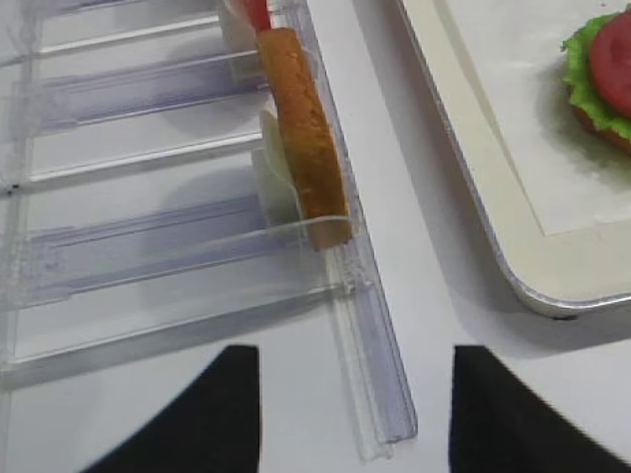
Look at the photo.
> If you stretched a string from pixel column 383, row 458 straight to pixel column 180, row 213, how long would it be?
A. 16.3 centimetres B. 10.4 centimetres
A.
> If you stretched a string from pixel column 62, row 200 straight to pixel column 286, row 3, how long would it be?
A. 19.2 centimetres B. 3.2 centimetres C. 5.8 centimetres D. 10.5 centimetres
A.
> If you stretched a string from pixel column 122, row 48 straight to pixel column 183, row 286, how long would it be?
A. 30.3 centimetres B. 80.3 centimetres C. 18.6 centimetres D. 49.3 centimetres
C.
